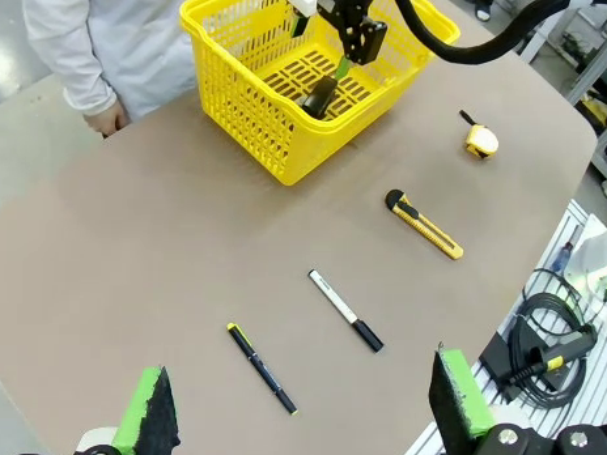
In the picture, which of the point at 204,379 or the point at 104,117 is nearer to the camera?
the point at 204,379

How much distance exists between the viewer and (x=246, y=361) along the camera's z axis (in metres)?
0.551

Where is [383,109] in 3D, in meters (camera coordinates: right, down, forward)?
(0.128, -0.186, 0.725)

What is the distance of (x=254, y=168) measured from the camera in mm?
677

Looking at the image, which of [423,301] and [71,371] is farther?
[423,301]

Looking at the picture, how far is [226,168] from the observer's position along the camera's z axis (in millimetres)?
666

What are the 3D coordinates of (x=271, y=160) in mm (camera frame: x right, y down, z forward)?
(-42, -90, 627)

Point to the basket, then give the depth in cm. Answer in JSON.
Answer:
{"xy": [242, 76], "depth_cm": 51.3}

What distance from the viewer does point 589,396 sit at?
0.807 metres

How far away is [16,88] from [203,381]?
69.61 inches

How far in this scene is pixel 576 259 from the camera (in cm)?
93.8

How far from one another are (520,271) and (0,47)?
222.8cm

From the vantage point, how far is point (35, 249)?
0.544 metres

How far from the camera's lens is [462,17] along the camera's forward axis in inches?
40.31

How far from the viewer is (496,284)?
0.694m

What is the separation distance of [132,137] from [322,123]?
307 millimetres

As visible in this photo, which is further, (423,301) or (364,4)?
(423,301)

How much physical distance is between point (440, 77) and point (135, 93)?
0.595 metres
